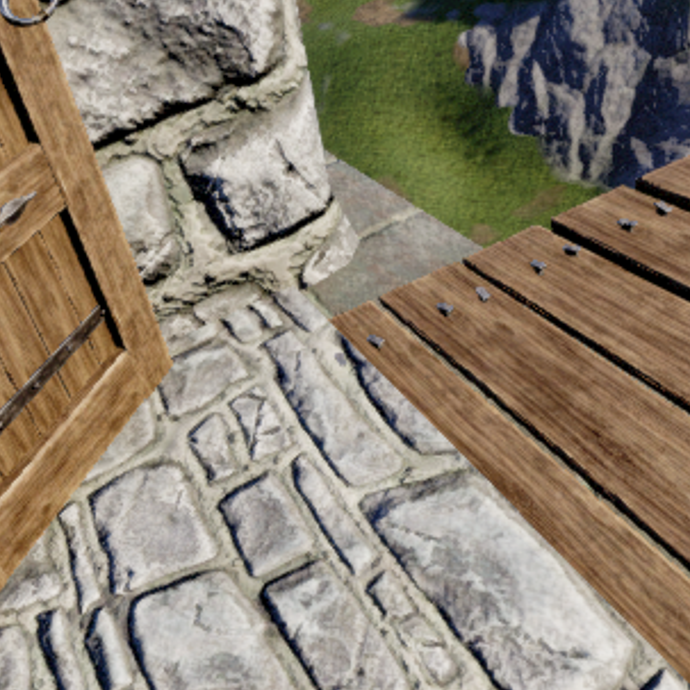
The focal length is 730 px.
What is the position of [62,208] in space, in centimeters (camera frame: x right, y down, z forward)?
(-60, -29, 145)

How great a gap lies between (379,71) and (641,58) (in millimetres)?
14823

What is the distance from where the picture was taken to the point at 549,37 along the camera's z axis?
4467 centimetres

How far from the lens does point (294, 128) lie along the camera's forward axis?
187 cm

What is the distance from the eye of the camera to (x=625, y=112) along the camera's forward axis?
4220cm

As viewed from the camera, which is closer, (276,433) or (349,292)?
(276,433)

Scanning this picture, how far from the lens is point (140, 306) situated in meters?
1.74

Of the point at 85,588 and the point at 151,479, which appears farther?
the point at 151,479

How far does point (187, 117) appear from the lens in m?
1.68

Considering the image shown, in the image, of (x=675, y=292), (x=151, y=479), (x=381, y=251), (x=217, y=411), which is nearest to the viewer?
(x=151, y=479)

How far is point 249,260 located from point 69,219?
604 mm

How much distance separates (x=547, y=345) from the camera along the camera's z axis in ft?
5.94

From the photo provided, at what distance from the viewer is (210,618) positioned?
1357 millimetres

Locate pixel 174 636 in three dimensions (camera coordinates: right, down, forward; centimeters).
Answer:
(-32, 54, 134)

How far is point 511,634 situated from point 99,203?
116 cm

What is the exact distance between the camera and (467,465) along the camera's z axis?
156 cm

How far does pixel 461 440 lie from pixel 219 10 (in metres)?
1.09

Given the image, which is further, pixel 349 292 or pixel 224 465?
pixel 349 292

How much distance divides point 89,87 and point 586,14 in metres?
48.1

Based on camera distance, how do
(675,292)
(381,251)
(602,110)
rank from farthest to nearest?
(602,110)
(381,251)
(675,292)

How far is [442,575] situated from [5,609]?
2.84 ft

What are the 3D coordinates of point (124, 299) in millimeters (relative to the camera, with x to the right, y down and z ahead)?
(-536, -110, 1681)

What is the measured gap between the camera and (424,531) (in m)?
1.45
